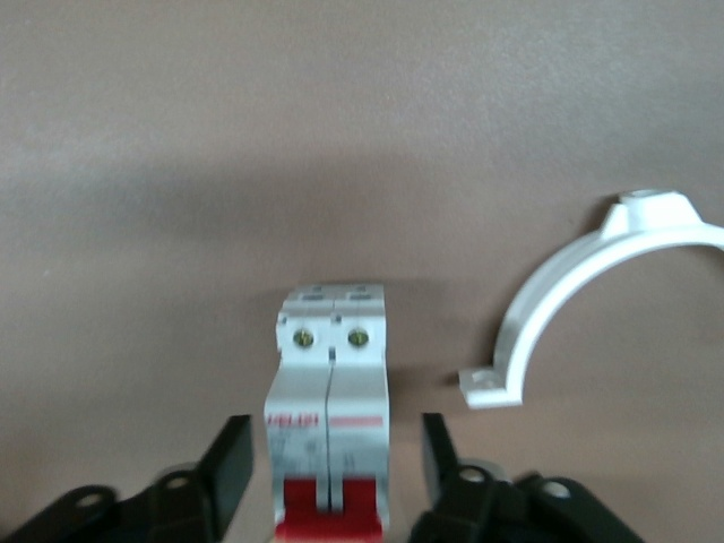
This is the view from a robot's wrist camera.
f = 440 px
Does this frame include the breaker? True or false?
true

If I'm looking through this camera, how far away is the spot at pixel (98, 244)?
17.8 centimetres

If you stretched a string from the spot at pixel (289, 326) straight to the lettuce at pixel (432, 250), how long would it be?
not in this picture

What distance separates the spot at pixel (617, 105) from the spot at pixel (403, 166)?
8.1 centimetres

